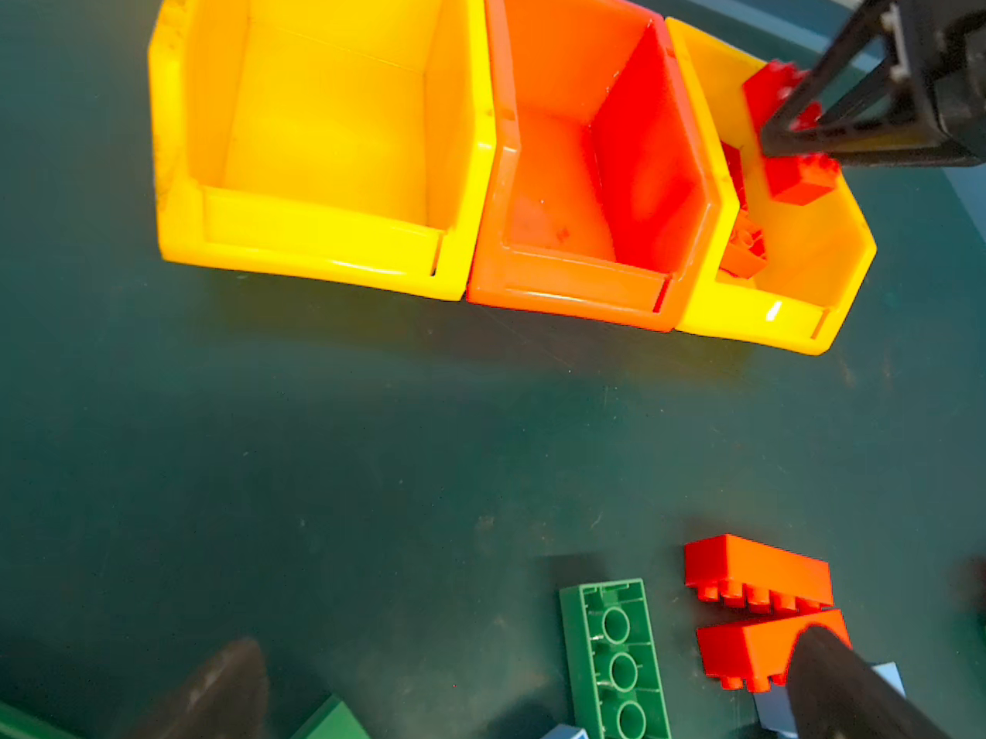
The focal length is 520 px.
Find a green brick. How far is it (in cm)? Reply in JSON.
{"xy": [621, 715], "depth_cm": 20.6}
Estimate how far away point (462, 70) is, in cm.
24.4
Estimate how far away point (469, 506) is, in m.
0.23
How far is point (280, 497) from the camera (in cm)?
20.3
